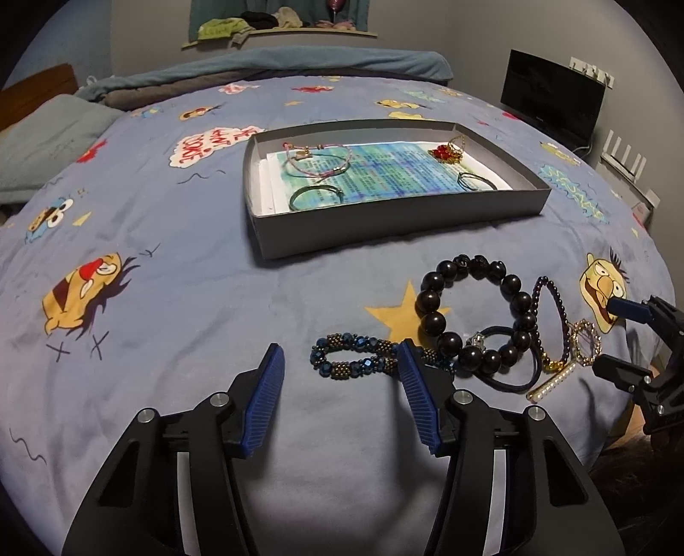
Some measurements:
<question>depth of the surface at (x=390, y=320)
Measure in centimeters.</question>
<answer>It's about 14.8 centimeters away.</answer>
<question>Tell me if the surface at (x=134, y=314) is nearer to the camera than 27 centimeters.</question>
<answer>yep</answer>
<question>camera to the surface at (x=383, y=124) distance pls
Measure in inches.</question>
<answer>Estimated at 11.8 inches.</answer>
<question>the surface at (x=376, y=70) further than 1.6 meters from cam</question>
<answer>nope</answer>
